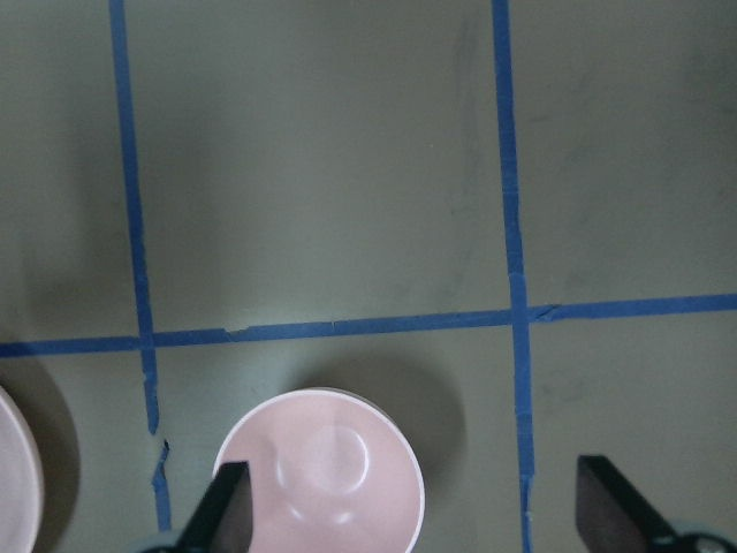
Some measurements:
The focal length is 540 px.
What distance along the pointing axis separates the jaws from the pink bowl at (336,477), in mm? 176 mm forward.
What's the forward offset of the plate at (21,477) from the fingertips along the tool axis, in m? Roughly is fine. Around 0.19 m forward.
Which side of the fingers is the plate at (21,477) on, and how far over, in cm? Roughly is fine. 25 cm left, roughly.
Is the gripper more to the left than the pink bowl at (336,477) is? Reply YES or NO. NO
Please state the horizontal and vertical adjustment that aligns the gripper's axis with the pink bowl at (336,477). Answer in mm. Move 35 mm left and 90 mm down.
